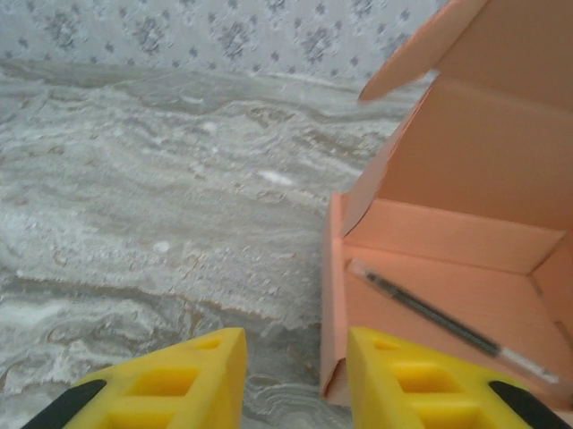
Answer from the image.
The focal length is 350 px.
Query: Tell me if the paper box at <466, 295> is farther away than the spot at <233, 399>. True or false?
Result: True.
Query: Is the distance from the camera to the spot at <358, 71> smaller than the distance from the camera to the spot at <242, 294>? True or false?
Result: False.
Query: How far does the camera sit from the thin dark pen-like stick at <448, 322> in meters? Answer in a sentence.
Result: The camera is separated from the thin dark pen-like stick at <448, 322> by 0.192 m.
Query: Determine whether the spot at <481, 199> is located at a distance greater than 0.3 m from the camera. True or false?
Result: False.
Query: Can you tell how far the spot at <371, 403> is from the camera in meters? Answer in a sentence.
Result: The image puts the spot at <371, 403> at a depth of 0.066 m.
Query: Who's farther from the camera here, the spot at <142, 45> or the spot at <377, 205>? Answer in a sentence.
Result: Between the spot at <142, 45> and the spot at <377, 205>, the more distant from the lens is the spot at <142, 45>.
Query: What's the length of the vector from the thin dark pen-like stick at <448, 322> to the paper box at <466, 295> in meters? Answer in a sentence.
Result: Measured point to point, the thin dark pen-like stick at <448, 322> and the paper box at <466, 295> are 0.031 m apart.
